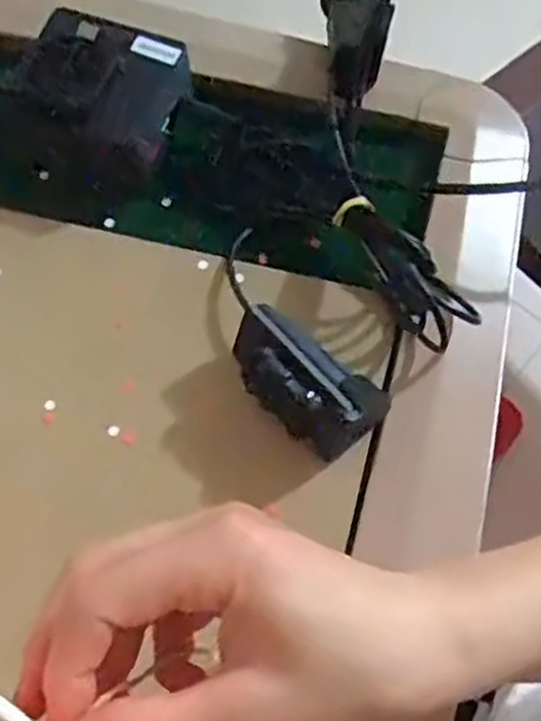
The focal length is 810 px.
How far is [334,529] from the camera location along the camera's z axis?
1.197 ft

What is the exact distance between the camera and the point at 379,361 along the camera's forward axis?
0.392 m

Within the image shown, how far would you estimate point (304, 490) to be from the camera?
14.50 inches

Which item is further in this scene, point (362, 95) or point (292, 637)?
point (362, 95)

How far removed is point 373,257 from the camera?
0.401 m

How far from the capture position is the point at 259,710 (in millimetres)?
215

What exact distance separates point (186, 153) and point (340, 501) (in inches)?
7.89

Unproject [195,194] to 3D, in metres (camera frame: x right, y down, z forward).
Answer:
(-0.040, -0.089, 0.437)

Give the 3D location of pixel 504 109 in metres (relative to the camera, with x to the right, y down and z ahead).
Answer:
(0.135, -0.145, 0.464)

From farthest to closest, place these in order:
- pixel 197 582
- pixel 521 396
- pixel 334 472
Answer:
pixel 521 396, pixel 334 472, pixel 197 582

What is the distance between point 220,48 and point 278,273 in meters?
0.145

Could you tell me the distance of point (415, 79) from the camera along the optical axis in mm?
449

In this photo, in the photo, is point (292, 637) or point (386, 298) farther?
point (386, 298)

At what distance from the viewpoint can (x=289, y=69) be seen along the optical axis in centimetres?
45.7

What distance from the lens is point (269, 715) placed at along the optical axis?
0.707 feet

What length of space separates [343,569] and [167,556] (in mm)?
56

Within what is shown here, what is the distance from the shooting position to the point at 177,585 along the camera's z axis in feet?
0.714

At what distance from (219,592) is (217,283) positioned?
215 millimetres

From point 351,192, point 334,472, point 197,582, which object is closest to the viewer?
point 197,582

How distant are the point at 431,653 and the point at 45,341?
0.827 feet

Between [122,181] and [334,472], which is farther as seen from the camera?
[122,181]

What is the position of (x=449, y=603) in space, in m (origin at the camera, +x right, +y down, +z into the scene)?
(0.056, 0.077, 0.250)
